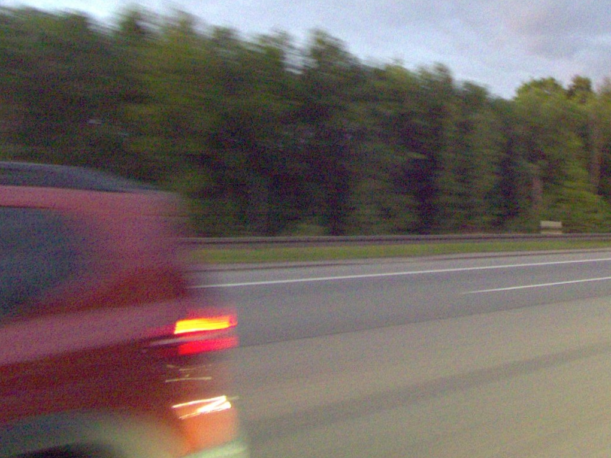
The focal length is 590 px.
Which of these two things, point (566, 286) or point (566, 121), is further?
point (566, 121)

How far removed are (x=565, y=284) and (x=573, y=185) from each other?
152 ft

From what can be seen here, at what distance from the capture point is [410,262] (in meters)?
18.9

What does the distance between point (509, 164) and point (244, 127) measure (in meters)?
30.7

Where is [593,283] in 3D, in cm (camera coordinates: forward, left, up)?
(1279, -656, -121)

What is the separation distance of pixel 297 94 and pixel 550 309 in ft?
122

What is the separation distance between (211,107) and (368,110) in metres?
17.7

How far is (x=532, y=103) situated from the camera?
58.4 meters

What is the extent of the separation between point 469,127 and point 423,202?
10778 millimetres

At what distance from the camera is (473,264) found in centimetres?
1790

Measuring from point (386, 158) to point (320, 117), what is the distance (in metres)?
9.23

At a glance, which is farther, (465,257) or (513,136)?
(513,136)

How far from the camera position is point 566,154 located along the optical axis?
5440 cm

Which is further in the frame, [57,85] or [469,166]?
[469,166]

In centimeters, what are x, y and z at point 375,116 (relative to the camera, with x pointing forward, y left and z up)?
(4957, -593, 912)

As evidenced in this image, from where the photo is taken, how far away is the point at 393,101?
1906 inches

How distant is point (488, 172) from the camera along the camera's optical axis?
5332cm

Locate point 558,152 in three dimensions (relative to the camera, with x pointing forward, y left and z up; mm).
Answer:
(54819, -24600, 7175)

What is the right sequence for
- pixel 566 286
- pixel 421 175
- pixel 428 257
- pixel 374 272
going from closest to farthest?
pixel 566 286
pixel 374 272
pixel 428 257
pixel 421 175

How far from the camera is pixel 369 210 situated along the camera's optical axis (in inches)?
1684

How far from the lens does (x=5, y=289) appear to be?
232 cm

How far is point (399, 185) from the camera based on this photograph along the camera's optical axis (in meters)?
50.6

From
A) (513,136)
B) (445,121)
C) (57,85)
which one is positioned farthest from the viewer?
(513,136)
